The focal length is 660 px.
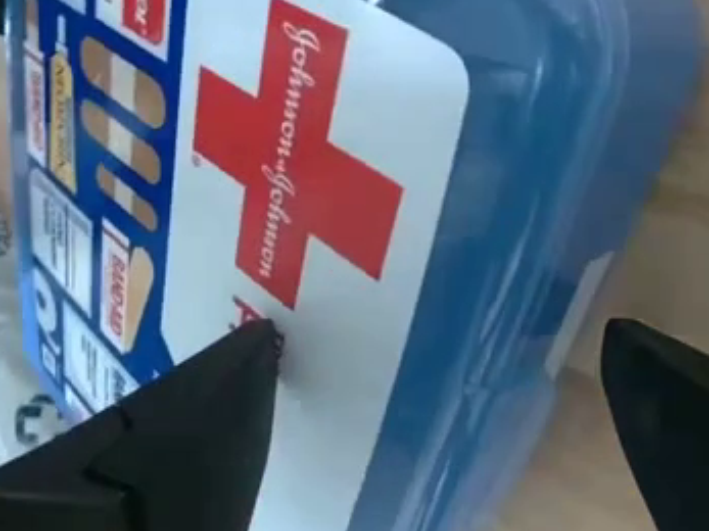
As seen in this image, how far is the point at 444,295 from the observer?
0.083m

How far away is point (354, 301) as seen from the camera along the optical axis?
9.2 centimetres

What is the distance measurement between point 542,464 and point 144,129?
0.094 meters

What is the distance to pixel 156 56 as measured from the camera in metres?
0.112

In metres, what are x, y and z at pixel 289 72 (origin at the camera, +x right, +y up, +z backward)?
(-0.009, 0.027, -0.091)

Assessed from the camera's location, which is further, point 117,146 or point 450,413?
point 117,146

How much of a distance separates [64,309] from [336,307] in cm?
9.0

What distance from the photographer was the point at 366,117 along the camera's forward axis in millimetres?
84

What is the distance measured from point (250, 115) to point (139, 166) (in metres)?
0.033

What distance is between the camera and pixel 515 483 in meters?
0.128

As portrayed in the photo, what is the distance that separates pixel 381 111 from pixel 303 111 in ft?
0.045

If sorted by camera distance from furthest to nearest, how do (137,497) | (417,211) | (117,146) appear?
(117,146)
(417,211)
(137,497)

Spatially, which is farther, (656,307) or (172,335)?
(172,335)

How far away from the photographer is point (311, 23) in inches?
3.42

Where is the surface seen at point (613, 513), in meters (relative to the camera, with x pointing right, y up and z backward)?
(0.045, -0.043, -0.115)

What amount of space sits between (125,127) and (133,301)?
0.112 ft

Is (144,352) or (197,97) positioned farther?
(144,352)

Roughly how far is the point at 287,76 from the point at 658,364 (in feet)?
0.210

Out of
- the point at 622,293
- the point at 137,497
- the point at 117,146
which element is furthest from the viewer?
the point at 117,146

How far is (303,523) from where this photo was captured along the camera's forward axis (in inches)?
4.40

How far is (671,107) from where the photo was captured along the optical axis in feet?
0.279

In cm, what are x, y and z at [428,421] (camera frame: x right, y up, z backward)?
(1.0, -2.1, -9.1)

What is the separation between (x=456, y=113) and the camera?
76 millimetres
